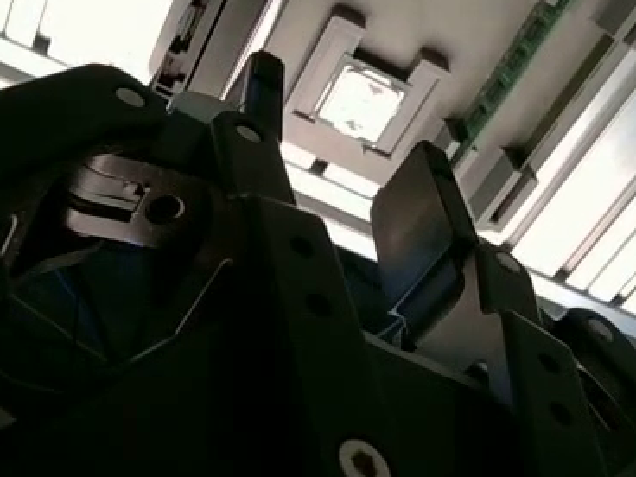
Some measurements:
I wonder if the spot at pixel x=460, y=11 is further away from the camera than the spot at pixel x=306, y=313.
yes

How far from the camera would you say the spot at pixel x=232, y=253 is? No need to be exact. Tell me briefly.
Depth: 94 millimetres.

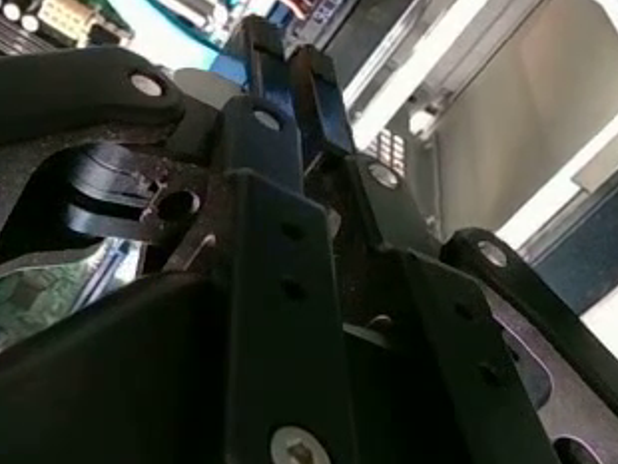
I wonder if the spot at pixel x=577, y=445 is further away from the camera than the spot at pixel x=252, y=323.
yes

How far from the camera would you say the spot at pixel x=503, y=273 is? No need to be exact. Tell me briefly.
Depth: 124 millimetres.

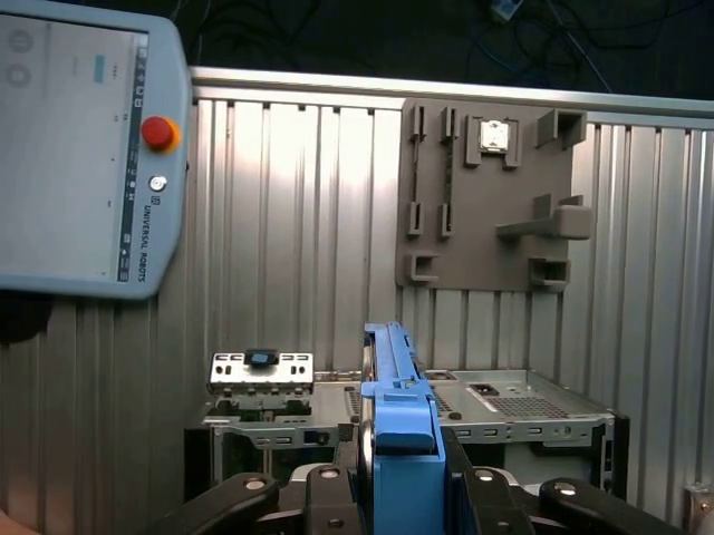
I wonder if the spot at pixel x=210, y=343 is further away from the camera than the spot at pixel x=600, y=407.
yes

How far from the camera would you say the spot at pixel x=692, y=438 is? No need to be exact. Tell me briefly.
Depth: 558 millimetres.

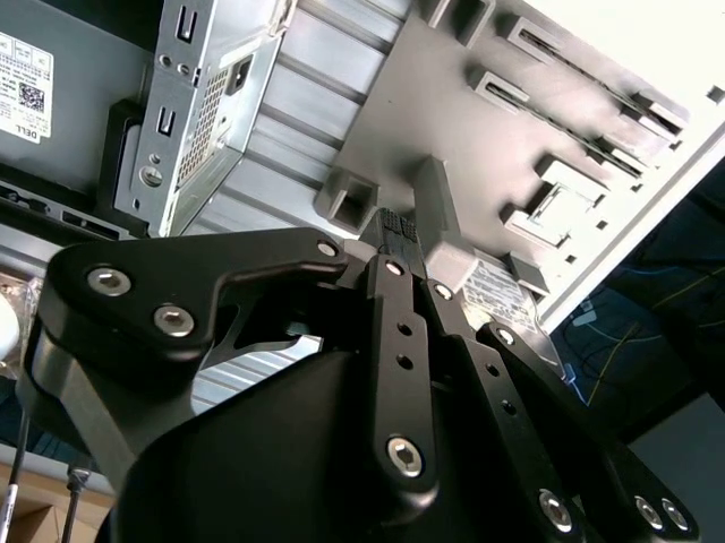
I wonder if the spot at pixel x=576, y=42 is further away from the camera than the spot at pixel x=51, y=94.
yes

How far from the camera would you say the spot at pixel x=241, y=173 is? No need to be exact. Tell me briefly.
Depth: 372 millimetres.

